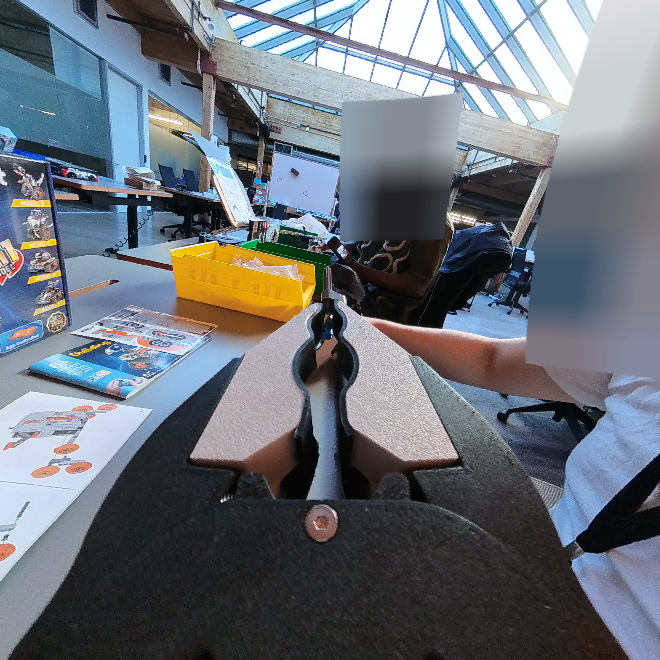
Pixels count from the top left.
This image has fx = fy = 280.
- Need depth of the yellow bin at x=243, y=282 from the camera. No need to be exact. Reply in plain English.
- Roughly 23 inches.
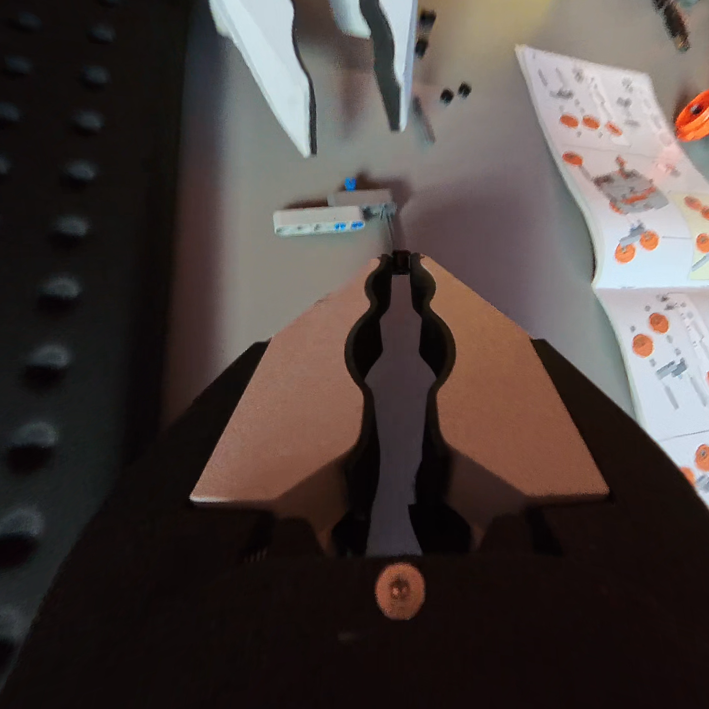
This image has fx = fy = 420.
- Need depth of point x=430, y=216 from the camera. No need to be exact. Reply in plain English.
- Roughly 8 inches.
